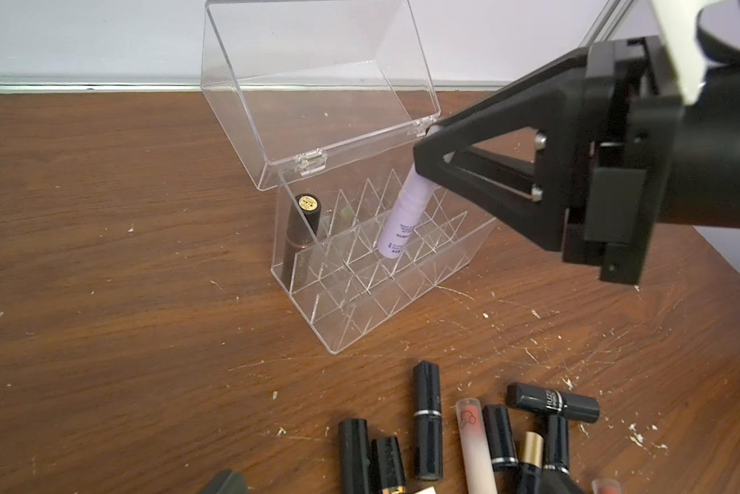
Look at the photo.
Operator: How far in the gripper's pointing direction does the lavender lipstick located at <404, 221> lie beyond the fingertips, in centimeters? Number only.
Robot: 14.9
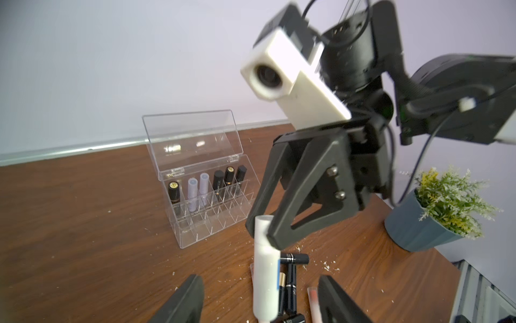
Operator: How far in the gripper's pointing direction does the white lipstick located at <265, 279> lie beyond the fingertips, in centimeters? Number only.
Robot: 1.8
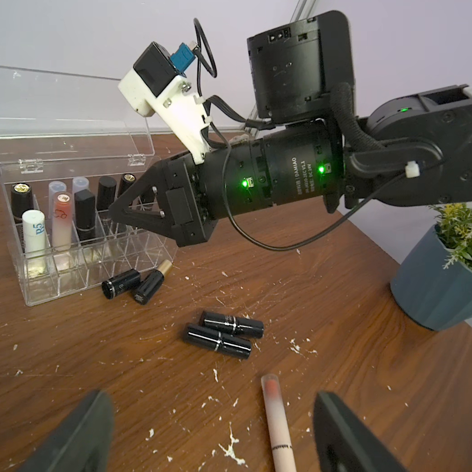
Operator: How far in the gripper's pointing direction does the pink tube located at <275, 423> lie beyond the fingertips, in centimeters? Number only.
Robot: 12.0
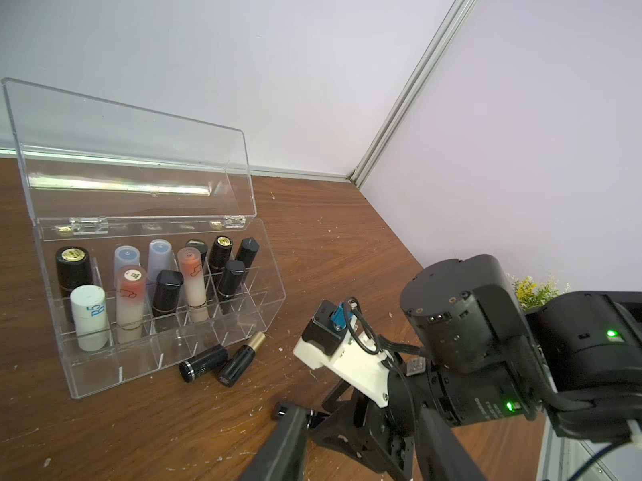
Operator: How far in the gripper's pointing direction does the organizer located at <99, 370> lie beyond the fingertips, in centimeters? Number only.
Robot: 11.0
